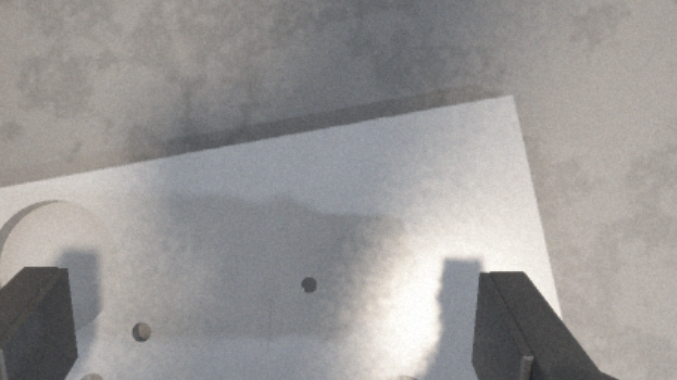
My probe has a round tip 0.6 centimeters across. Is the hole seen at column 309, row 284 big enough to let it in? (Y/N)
N

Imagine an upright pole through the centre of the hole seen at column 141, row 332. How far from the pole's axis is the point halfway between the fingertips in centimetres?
4.0 centimeters

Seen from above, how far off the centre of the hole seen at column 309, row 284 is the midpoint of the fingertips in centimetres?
0.9 centimeters

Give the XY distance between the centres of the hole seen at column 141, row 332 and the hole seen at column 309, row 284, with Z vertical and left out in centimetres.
4.8 centimeters

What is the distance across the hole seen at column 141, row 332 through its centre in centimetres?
0.5 centimeters

